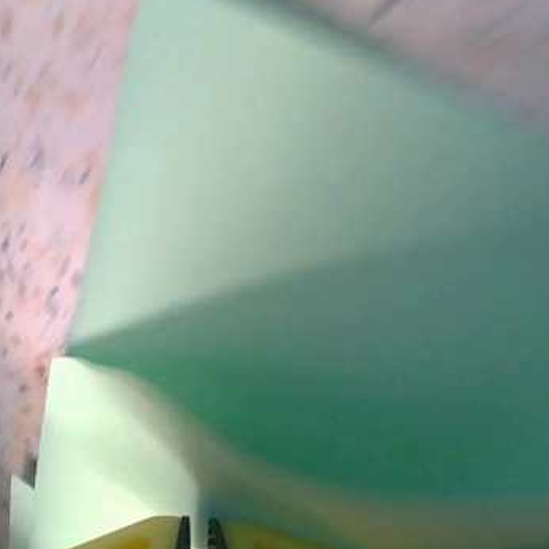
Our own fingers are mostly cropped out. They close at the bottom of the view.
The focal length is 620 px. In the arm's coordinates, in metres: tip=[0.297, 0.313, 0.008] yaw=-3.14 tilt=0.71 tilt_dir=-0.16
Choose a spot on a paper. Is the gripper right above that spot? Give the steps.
Paper: at (349, 295)
Going straight down, the gripper lands at: (215, 535)
Error right in the image ≈ 0.020 m
Error up in the image ≈ 0.043 m
Image right, in the arm's axes = (cos(yaw), sin(yaw)) = (cos(-3.14), sin(-3.14)) = (-1.000, -0.002)
Image up, in the arm's axes = (-sin(yaw), cos(yaw)) = (0.002, -1.000)
Move = error right × image right + error up × image up = 0.020 × (-1.000, -0.002) + 0.043 × (0.002, -1.000) = (-0.020, -0.043) m
New position = tip + move = (0.297, 0.313) + (-0.020, -0.043) = (0.277, 0.270) m
Length of the move = √((-0.020)² + (-0.043)²) = 0.047 m
Lined up (within 0.02 m)? 0.047 ≥ 0.02, so no
